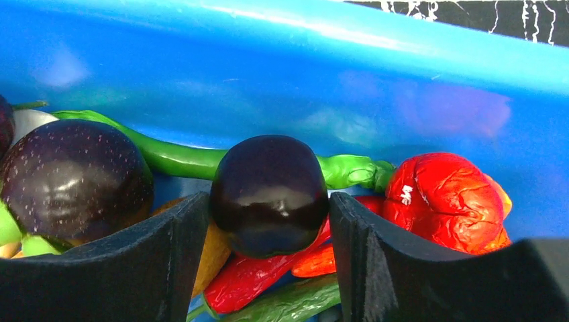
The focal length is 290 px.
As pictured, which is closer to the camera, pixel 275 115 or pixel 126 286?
pixel 126 286

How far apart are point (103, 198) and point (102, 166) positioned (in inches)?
0.56

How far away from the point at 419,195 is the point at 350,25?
102 millimetres

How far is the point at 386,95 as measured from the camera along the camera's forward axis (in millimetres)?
108

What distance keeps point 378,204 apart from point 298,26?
135 millimetres

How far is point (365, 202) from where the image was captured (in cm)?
18.7

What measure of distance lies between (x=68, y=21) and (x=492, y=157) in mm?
197

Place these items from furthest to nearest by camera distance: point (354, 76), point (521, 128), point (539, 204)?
1. point (539, 204)
2. point (521, 128)
3. point (354, 76)

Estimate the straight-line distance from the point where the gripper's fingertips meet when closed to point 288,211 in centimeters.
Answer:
2.3

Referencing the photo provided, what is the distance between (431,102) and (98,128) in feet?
0.469

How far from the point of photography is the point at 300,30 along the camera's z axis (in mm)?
84

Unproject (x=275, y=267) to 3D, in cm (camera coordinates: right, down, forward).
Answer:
(-0.6, 6.1, 17.1)

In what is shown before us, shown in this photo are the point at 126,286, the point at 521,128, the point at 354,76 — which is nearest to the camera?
the point at 126,286

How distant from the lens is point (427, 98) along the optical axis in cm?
10.7

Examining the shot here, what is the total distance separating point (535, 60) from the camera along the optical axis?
9.1 centimetres

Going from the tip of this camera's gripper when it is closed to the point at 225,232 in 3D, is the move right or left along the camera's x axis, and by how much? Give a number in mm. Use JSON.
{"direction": "left", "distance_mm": 20}

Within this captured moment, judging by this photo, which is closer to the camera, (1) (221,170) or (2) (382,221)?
(2) (382,221)

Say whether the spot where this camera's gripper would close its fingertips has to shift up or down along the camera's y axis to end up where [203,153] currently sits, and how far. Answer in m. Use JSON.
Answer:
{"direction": "up", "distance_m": 0.023}

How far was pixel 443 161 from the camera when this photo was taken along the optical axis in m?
0.149

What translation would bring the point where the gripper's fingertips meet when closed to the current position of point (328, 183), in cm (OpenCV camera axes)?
(3.7, -0.5, 4.0)

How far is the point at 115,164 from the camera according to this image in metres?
0.130

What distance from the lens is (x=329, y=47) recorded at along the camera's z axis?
0.286 ft

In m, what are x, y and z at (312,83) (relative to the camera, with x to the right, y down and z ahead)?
(0.010, -0.029, 0.106)

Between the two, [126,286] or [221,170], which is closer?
[126,286]

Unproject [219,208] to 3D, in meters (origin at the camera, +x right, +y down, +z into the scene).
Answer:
(-0.030, 0.021, 0.136)

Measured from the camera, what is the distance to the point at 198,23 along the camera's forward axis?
83 mm

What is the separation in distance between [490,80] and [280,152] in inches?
3.34
